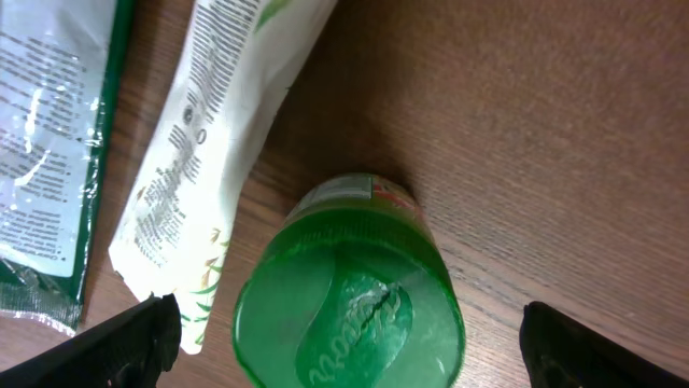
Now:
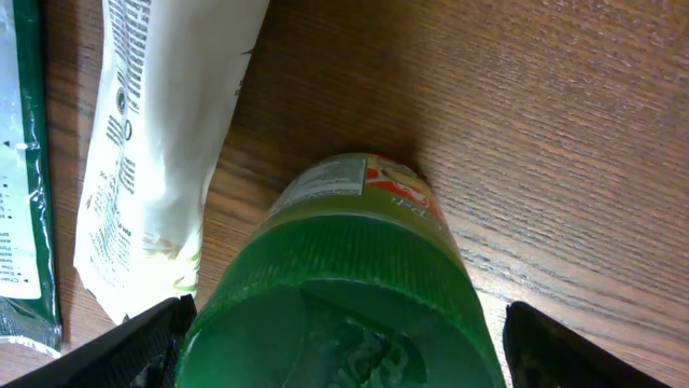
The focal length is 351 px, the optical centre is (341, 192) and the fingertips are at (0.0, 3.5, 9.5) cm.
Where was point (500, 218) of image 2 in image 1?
[472, 235]
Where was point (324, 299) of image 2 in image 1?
[349, 256]
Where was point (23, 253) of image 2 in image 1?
[67, 234]
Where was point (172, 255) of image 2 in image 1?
[214, 238]
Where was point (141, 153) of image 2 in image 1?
[209, 154]
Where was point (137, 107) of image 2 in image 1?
[213, 120]
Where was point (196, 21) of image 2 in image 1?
[266, 65]
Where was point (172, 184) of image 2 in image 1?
[226, 181]
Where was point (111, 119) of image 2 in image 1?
[175, 127]
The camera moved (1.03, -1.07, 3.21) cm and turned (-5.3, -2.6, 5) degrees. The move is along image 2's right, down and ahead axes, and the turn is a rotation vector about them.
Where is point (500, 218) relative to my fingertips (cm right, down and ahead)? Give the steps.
Match in image 1: (472, 235)
Lens distortion: small
Corrected for the turn = (472, 235) rotated by (5.3, 2.6, -5) degrees = (492, 190)
Disparity in y = 190 - 218 = -28 px
Pixels from centre = 190 - 192 = -2 px
Depth = (focal length · move down - pixels from centre · move ahead) / disparity = (351 · (-1.07) - (-2) · 3.21) / (-28) = (-375.57 - (-6.42)) / (-28) = -369.15 / (-28) = 13.2 cm
Right of the camera = (x - centre x) · depth / focal length = (500 - 341) · 13.2 / 351 = 6.0 cm
Down from the camera = (y - centre y) · depth / focal length = (218 - 192) · 13.2 / 351 = 1.0 cm
Offset = (right, down, depth) - fingertips = (6.0, 1.0, 13.2) - (0.0, 3.5, 9.5) = (6.0, -2.5, 3.7) cm
Would the fingertips close on that exact spot? no
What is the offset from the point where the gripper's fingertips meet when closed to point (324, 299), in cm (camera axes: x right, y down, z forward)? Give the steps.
Match in image 1: (349, 256)
Lens distortion: small
Corrected for the turn = (349, 256) rotated by (5.3, 2.6, -5) degrees = (369, 221)
Disparity in y = 221 - 299 = -78 px
Pixels from centre = 221 - 192 = 29 px
Depth = (focal length · move down - pixels from centre · move ahead) / disparity = (351 · (-1.07) - 29 · 3.21) / (-78) = (-375.57 - 93.09) / (-78) = -468.66 / (-78) = 6.0 cm
Right of the camera = (x - centre x) · depth / focal length = (324 - 341) · 6.0 / 351 = -0.3 cm
Down from the camera = (y - centre y) · depth / focal length = (299 - 192) · 6.0 / 351 = 1.8 cm
Offset = (right, down, depth) - fingertips = (-0.3, 1.8, 6.0) - (0.0, 3.5, 9.5) = (-0.3, -1.7, -3.5) cm
Would the fingertips close on that exact spot? no
